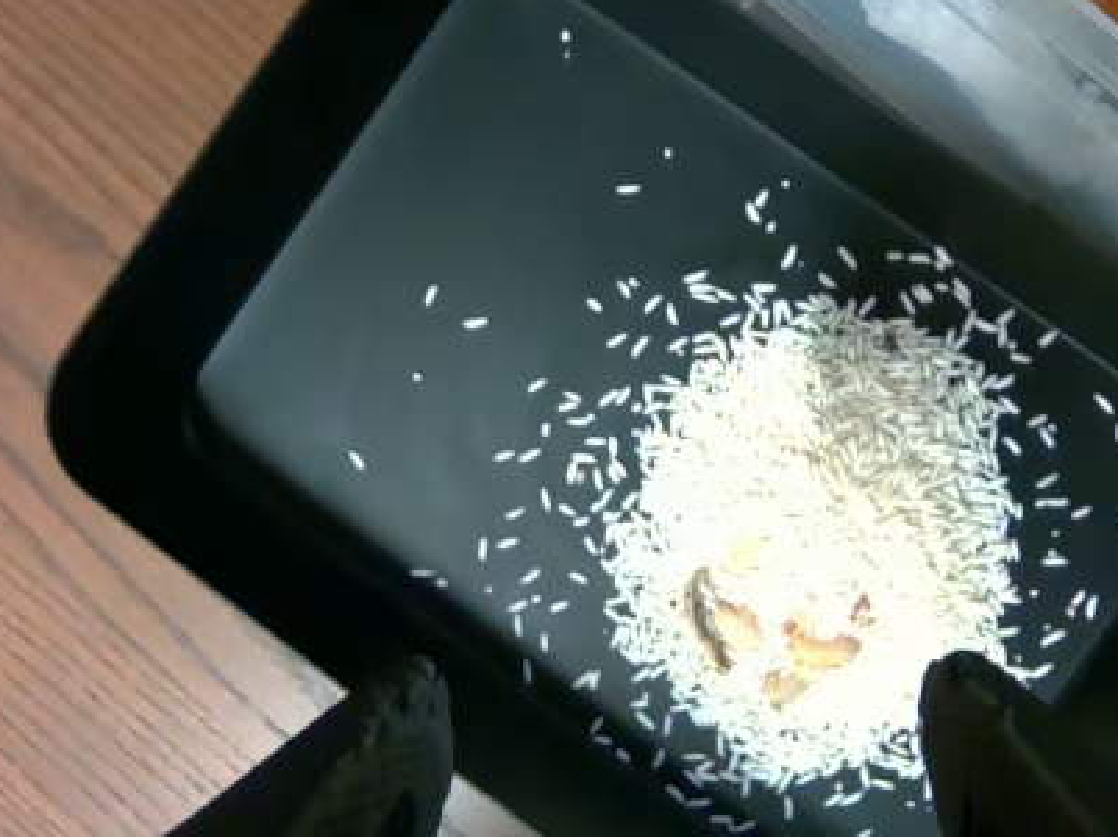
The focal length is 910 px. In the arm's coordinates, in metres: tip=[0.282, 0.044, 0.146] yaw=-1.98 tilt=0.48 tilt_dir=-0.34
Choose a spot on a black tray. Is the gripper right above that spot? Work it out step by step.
Black tray: at (271, 543)
Where the gripper would land: (690, 522)
Offset right in the picture ≈ -0.117 m
Offset up in the picture ≈ -0.008 m
Picture right, in the arm's axes = (cos(yaw), sin(yaw)) = (cos(-1.98), sin(-1.98)) = (-0.398, -0.917)
Picture up, in the arm's axes = (-sin(yaw), cos(yaw)) = (0.917, -0.398)
Move = offset right * picture right + offset up * picture up = -0.117 * (-0.398, -0.917) + (-0.008) * (0.917, -0.398) = (0.039, 0.110) m
Target = tip + move = (0.282, 0.044) + (0.039, 0.110) = (0.321, 0.154) m
Length of the move = sqrt(0.039^2 + 0.110^2) = 0.117 m
Lined up (within 0.02 m)? 0.117 >= 0.02, so no
